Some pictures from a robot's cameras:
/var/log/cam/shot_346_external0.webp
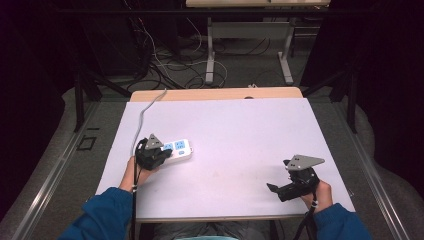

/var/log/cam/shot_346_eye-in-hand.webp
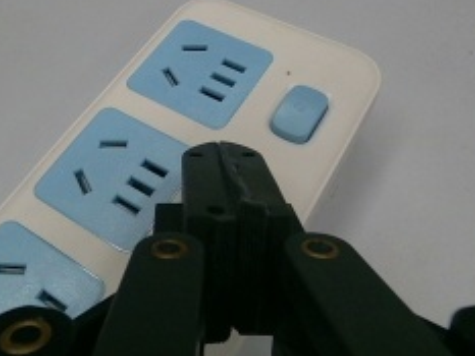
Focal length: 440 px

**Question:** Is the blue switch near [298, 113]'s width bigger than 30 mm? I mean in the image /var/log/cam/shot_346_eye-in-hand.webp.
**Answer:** No.

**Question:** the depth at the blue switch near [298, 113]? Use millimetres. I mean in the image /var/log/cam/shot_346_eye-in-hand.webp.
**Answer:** 122 mm.

